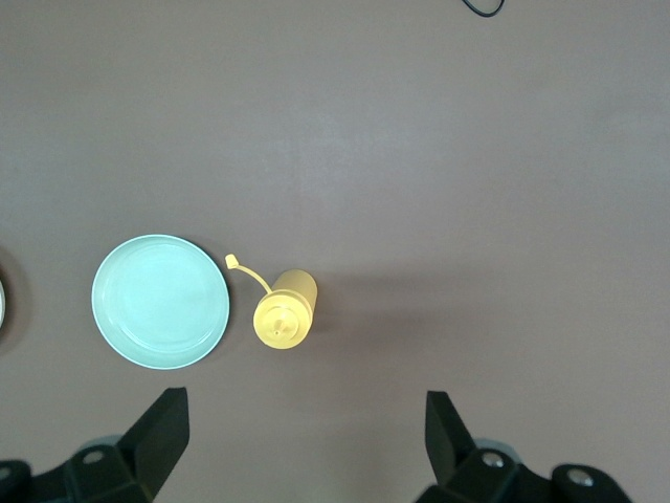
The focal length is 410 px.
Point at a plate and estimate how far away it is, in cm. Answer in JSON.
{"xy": [159, 296], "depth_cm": 59.3}
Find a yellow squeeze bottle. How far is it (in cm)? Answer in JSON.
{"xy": [285, 313], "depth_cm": 43.2}
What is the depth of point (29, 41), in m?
0.558
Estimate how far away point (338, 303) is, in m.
0.603
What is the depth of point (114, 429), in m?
0.628
